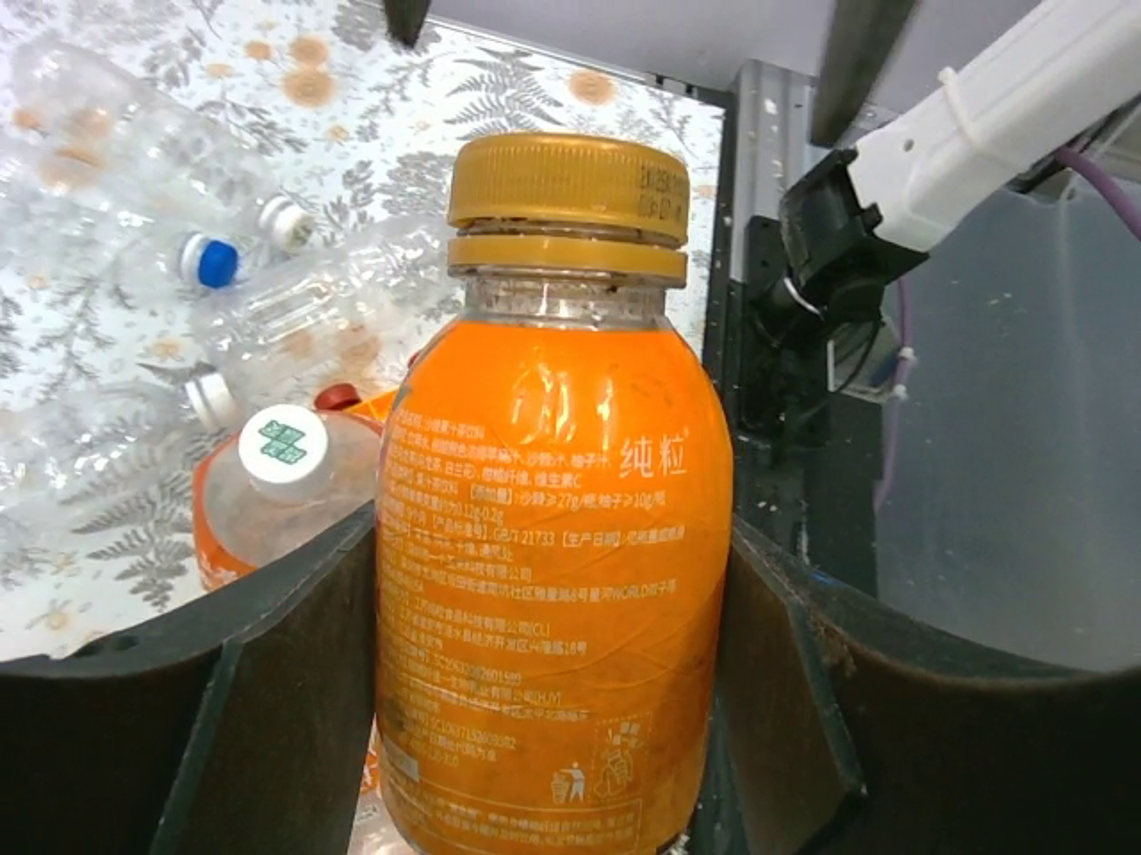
how wide would u say the white cap @ column 282, row 444 is
In mm, please.
Answer:
28
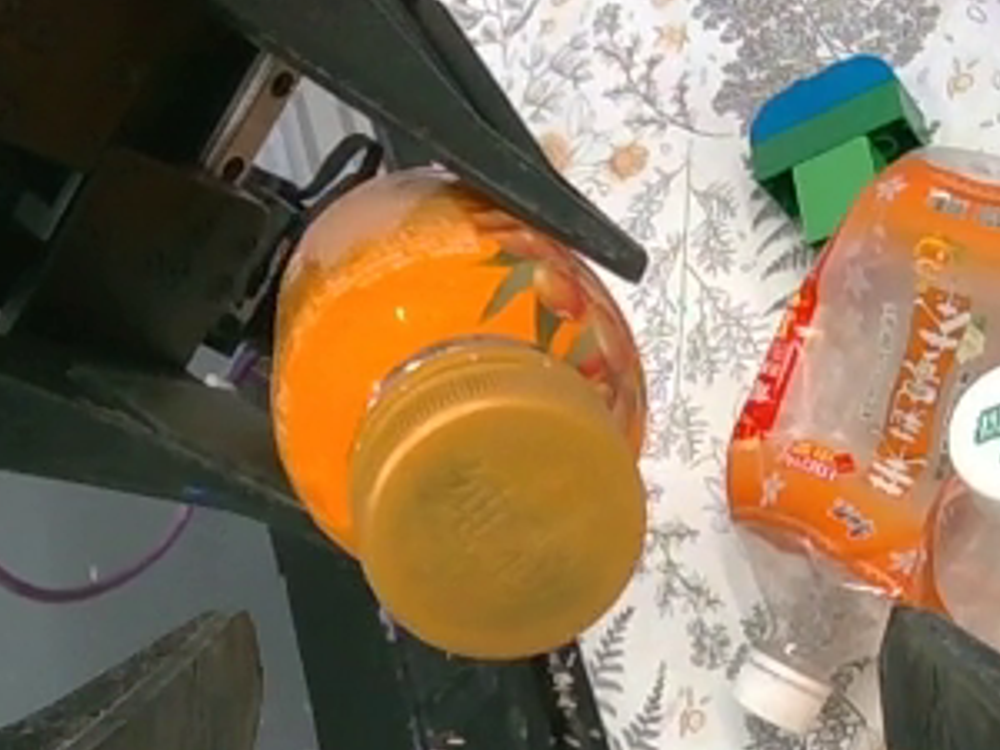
how wide would u say the yellow cap @ column 495, row 471 is
In mm, please.
Answer:
38
